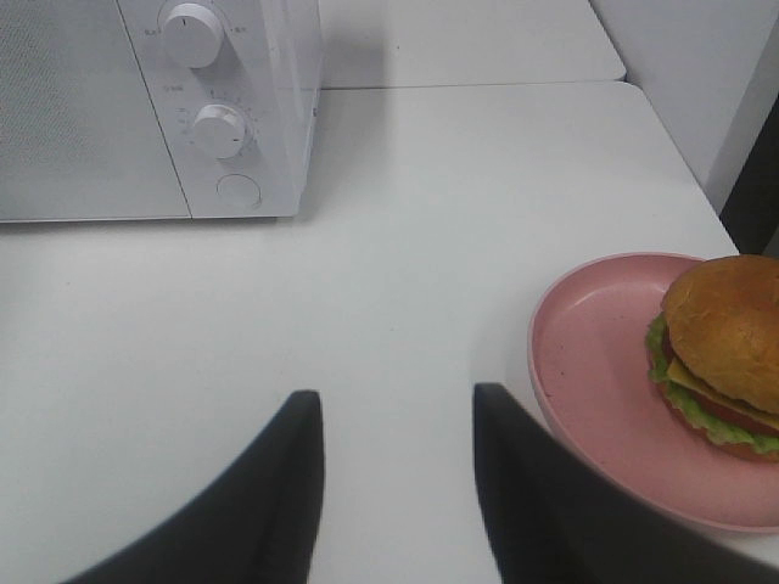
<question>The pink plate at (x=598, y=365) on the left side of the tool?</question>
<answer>no</answer>
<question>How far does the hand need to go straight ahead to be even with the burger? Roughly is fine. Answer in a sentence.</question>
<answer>Along where the gripper points, the separation between its tips and the burger is 19 centimetres.</answer>
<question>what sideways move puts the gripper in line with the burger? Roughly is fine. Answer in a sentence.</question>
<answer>Centering the tool tip on the burger calls for a sideways translation of 18 centimetres right.</answer>
